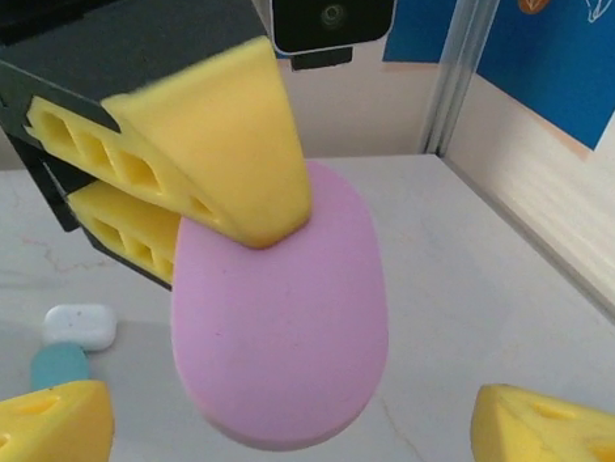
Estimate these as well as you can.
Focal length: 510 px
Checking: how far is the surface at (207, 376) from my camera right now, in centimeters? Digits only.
8.7
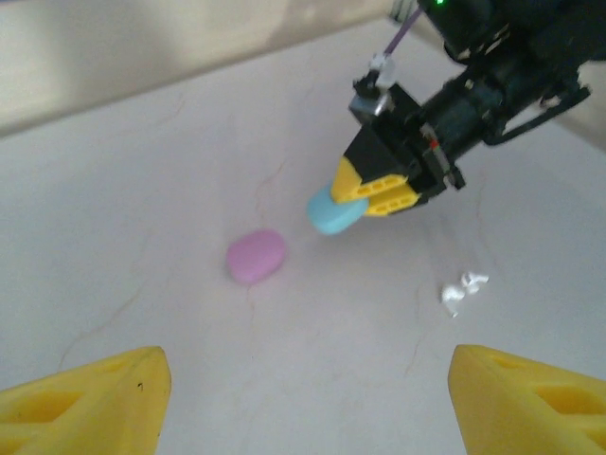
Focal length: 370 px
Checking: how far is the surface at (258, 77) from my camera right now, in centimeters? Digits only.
57.0
